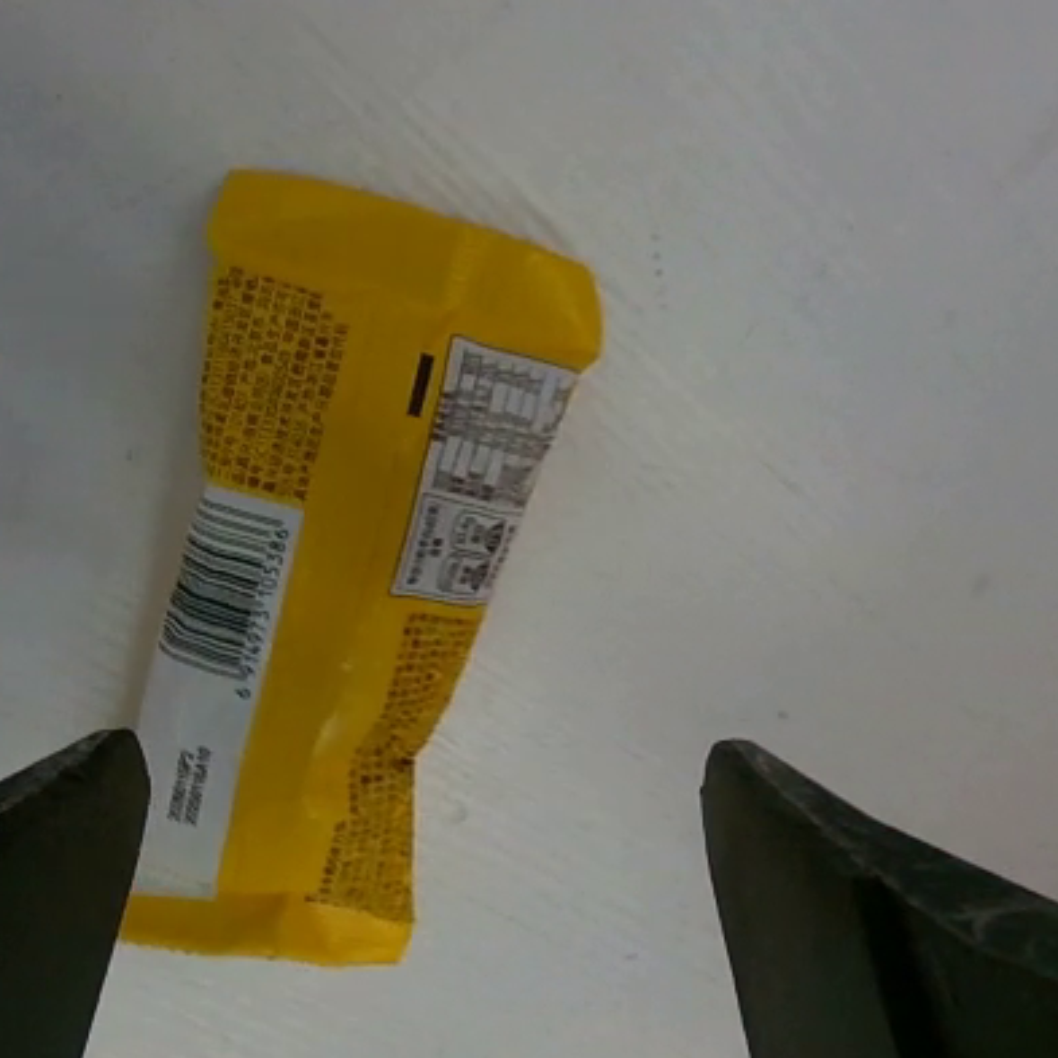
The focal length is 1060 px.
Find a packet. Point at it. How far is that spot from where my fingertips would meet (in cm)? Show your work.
Where the fingertips would meet: at (418, 762), depth ≈ 14.9 cm
Packet: at (402, 348), depth ≈ 16.3 cm
Ahead = object depth - fingertip depth = 16.3 - 14.9 = 1.4 cm
Right of the fingertips ≈ -0.3 cm
Down from the fingertips ≈ -6.2 cm
Straight-line distance = √(ahead² + right² + down²) = √(1.4² + (-0.3)² + (-6.2)²) = 6.4 cm
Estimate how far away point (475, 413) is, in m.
0.168
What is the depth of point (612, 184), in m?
0.178
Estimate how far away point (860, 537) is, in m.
0.220
